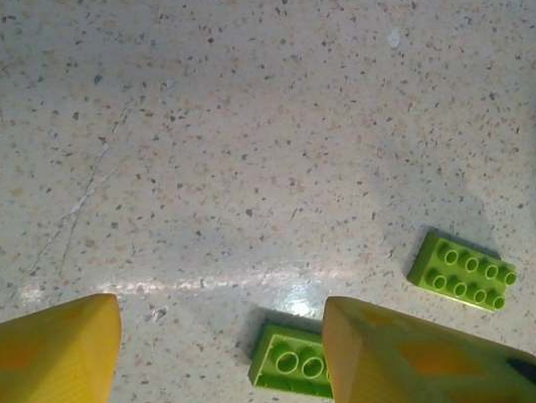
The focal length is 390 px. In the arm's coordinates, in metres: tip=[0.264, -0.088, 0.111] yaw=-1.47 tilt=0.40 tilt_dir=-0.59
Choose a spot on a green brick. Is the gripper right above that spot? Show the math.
Green brick: pixel (449, 269)
Going straight down, the gripper lands at: (166, 210)
Offset right in the picture ≈ 0.160 m
Offset up in the picture ≈ -0.043 m
Picture right, in the arm's axes = (cos(yaw), sin(yaw)) = (cos(-1.47), sin(-1.47)) = (0.101, -0.995)
Picture up, in the arm's axes = (-sin(yaw), cos(yaw)) = (0.995, 0.101)
Move = offset right · picture right + offset up · picture up = 0.160 · (0.101, -0.995) + (-0.043) · (0.995, 0.101) = (-0.027, -0.164) m
Goal = tip + move = (0.264, -0.088) + (-0.027, -0.164) = (0.237, -0.252) m
Length of the move = √((-0.027)² + (-0.164)²) = 0.166 m
Lined up (within 0.02 m)? 0.166 ≥ 0.02, so no
